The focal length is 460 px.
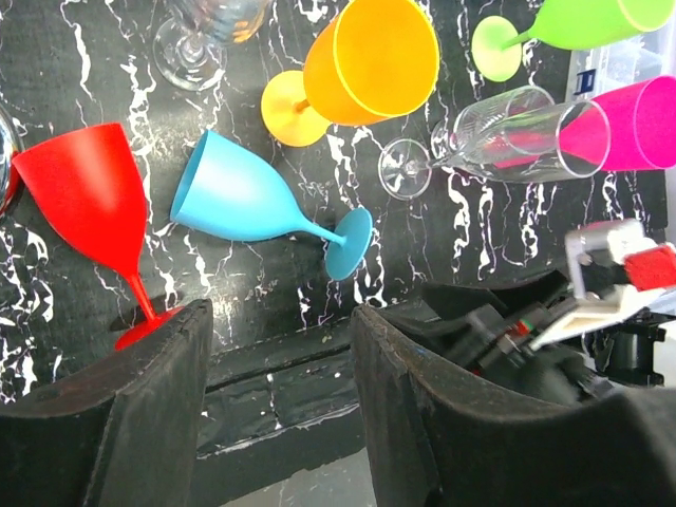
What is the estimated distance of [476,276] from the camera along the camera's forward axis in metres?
0.579

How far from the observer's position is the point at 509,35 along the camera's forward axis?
572mm

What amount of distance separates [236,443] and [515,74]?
0.538 m

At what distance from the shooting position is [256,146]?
0.443 meters

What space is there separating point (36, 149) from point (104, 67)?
0.120m

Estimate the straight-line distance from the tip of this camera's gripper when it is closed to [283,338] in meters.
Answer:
0.336

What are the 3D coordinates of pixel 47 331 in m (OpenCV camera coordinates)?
(-0.253, 0.068, 0.369)

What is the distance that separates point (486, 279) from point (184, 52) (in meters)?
0.428

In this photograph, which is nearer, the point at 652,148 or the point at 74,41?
the point at 74,41

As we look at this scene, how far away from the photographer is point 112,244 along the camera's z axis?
13.29 inches

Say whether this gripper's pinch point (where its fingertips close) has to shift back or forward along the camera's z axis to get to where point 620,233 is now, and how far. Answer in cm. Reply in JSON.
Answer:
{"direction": "forward", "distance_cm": 9.1}

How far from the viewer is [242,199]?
365mm

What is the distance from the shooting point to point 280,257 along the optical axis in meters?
0.463

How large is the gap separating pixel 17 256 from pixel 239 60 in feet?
0.876

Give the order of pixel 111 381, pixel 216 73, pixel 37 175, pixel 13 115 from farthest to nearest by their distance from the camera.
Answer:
pixel 216 73
pixel 13 115
pixel 37 175
pixel 111 381

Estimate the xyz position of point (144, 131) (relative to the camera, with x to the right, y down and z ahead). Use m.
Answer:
(-0.175, -0.110, 0.395)

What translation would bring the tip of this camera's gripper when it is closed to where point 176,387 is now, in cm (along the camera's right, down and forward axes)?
(-1.7, 1.1, -4.9)

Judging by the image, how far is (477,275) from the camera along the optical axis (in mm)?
580

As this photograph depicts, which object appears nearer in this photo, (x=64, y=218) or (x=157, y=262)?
(x=64, y=218)

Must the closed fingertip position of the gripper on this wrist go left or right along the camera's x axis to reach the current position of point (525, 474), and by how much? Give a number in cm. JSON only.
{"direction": "right", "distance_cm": 3.9}

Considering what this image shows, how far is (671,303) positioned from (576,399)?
606mm

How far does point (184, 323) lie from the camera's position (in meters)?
0.116

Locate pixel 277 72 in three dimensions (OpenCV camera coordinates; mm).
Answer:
(-61, -179, 448)

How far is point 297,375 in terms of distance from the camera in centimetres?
48.3

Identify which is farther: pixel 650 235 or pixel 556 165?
pixel 650 235

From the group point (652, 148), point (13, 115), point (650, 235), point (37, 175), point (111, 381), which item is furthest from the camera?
point (650, 235)
